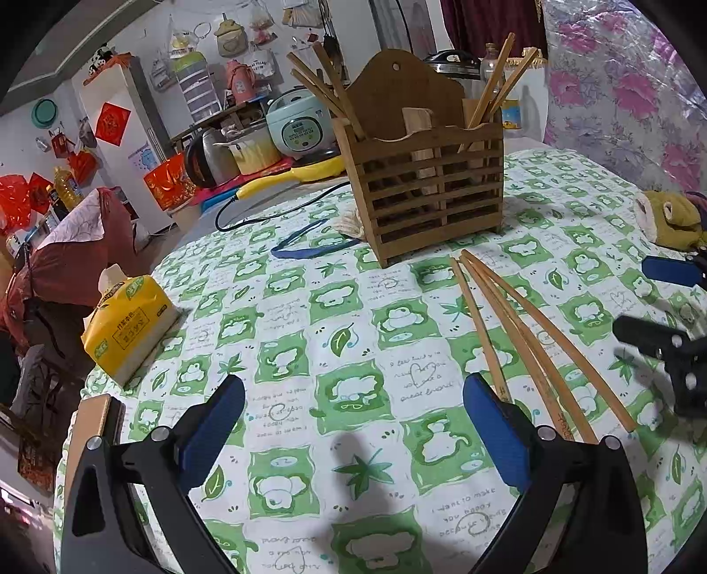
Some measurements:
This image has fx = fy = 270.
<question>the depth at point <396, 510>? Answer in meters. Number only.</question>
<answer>0.105</answer>
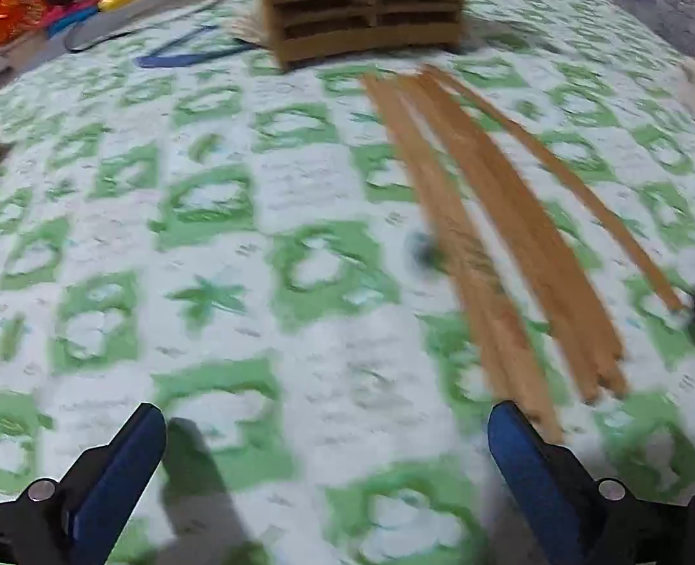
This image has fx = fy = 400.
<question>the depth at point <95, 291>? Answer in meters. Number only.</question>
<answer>0.142</answer>
